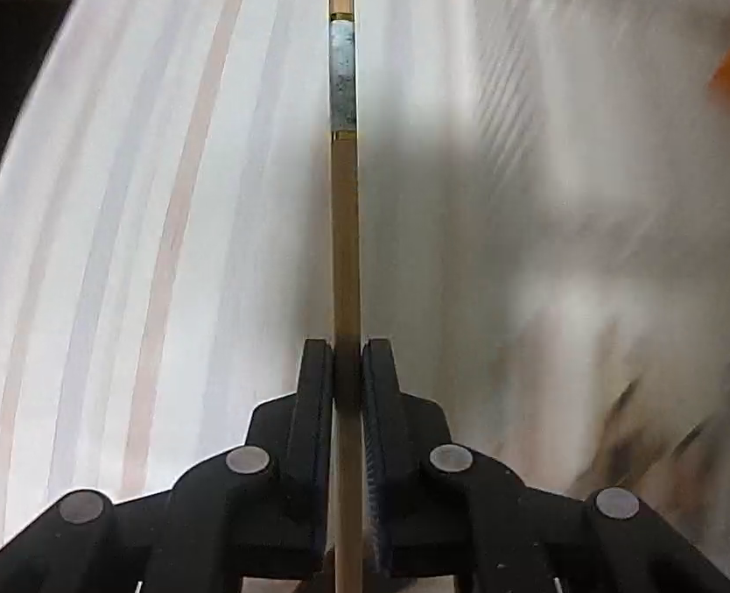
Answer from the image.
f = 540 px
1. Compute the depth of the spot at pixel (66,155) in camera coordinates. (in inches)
12.0 in.
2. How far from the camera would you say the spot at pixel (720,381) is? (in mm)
308 mm.
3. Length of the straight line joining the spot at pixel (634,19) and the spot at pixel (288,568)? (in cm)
47.4 cm.
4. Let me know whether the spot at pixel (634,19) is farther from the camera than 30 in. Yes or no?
No.
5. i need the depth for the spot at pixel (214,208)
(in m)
0.307 m.
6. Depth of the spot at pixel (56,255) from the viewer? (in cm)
29.0 cm.
